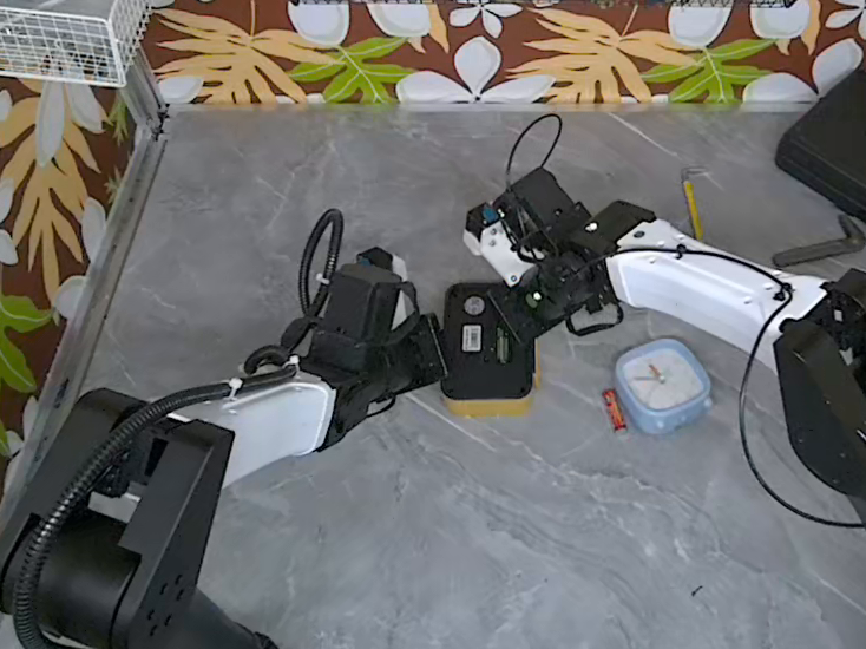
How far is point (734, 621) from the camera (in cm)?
81.6
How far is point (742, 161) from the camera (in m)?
1.184
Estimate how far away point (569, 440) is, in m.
0.929
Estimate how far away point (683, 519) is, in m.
0.875
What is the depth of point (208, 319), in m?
1.013
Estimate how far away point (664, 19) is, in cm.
115.1
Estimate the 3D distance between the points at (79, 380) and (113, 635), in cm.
61.9
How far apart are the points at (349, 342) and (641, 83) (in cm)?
65.5
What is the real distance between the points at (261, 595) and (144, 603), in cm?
42.0
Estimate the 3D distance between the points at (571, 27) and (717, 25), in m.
0.197
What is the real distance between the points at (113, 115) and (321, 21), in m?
0.315
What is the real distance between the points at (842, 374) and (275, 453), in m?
0.392
